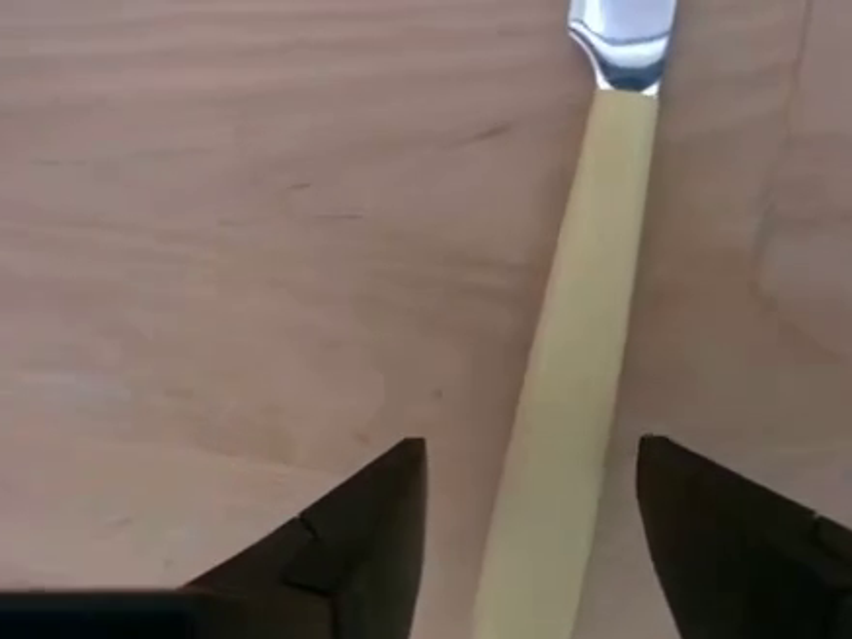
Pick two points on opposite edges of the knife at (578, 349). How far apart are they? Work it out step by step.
Physical size ≈ 1.6 cm
Edges: (532, 342), (621, 356)
Apparent size = √((621 - 532)² + (356 - 342)²) = 90 px
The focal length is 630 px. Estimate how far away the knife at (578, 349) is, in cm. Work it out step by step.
Depth = focal length · physical size / apparent size = 630 · 1.6 / 90 = 11.2 cm
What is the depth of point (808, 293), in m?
0.108
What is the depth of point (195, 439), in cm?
14.6
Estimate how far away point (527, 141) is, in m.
0.112
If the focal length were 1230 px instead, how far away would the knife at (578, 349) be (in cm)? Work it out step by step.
Depth = focal length · physical size / apparent size = 1230 · 1.6 / 90 = 21.9 cm
